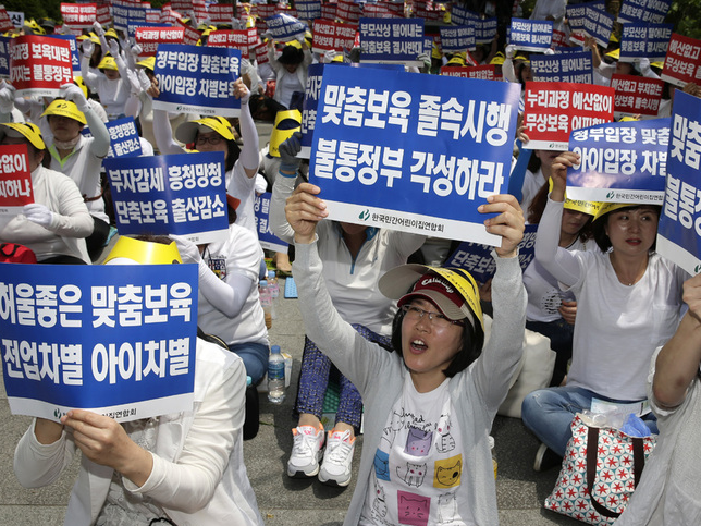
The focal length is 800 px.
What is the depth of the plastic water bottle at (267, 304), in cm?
603.9
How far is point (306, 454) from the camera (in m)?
4.363
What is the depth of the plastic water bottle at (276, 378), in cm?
530.9
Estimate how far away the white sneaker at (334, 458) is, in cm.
433.2
